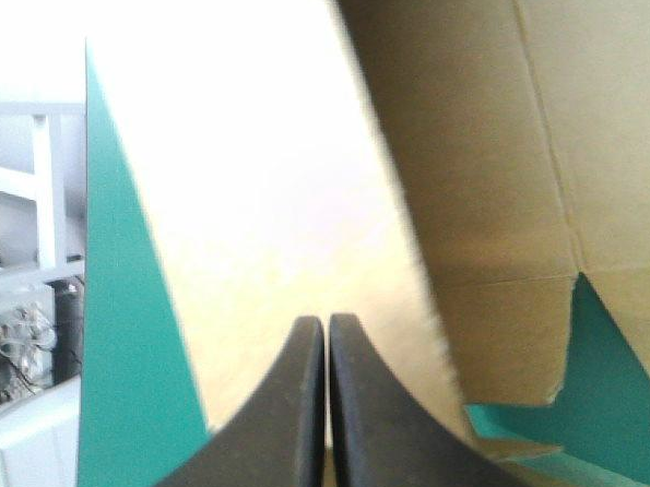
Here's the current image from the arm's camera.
[request] Give me the depth of the point at (603, 170). Reply in plain English.
[reply] The point at (603, 170) is at a depth of 0.279 m.
[request] Give me the depth of the point at (494, 245). Reply in plain English.
[reply] The point at (494, 245) is at a depth of 0.316 m.
[request] Give me the depth of the point at (448, 197). Reply in plain English.
[reply] The point at (448, 197) is at a depth of 0.326 m.
[request] Give me the depth of the point at (524, 26). Reply in plain English.
[reply] The point at (524, 26) is at a depth of 0.287 m.
[request] Give me the depth of the point at (423, 39). Reply in plain English.
[reply] The point at (423, 39) is at a depth of 0.319 m.
[request] Give me the depth of the point at (571, 325). Reply in plain English.
[reply] The point at (571, 325) is at a depth of 0.300 m.
[request] The point at (84, 357) — depth? Reply in plain English.
[reply] Seen from the camera, the point at (84, 357) lies at a depth of 0.611 m.
